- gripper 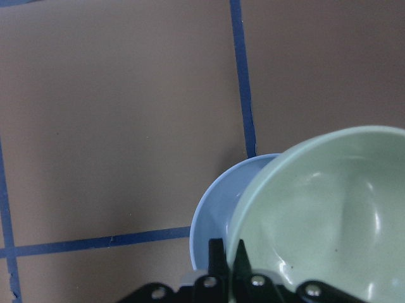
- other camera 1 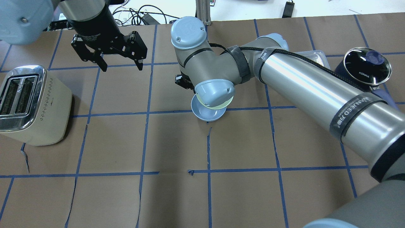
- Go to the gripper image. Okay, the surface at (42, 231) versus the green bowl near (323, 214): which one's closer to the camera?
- the green bowl near (323, 214)
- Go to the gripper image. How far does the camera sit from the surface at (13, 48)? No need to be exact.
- 28cm
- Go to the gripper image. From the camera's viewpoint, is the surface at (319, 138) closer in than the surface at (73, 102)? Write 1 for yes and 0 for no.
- 1
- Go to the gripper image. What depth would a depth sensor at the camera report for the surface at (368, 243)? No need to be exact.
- 19cm
